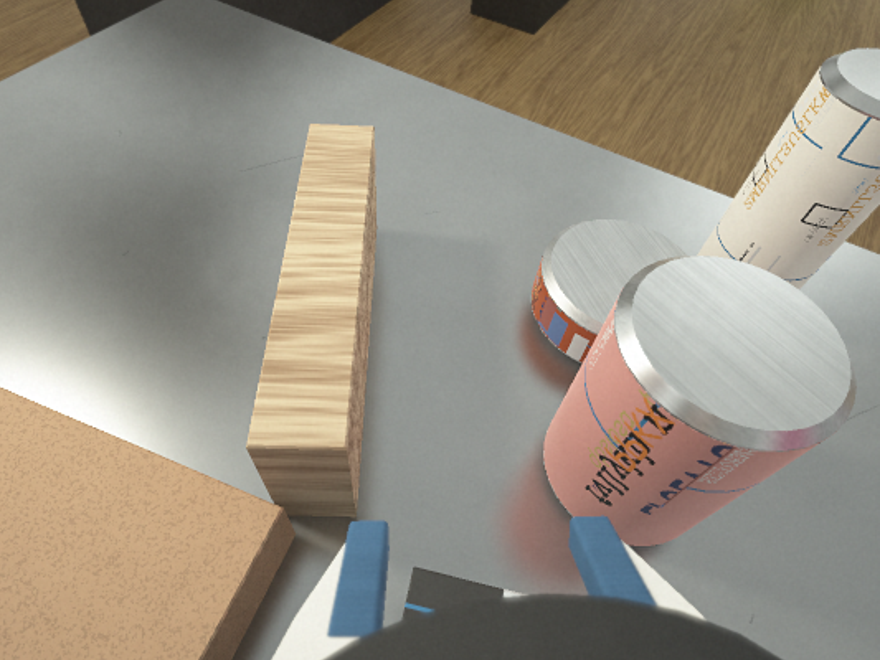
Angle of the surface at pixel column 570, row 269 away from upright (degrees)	90
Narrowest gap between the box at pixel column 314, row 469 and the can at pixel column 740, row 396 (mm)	85
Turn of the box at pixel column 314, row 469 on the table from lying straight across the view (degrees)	89
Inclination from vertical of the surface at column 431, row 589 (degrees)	90
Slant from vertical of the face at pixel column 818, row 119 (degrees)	0
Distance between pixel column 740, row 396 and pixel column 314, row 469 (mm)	139
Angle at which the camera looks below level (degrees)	54
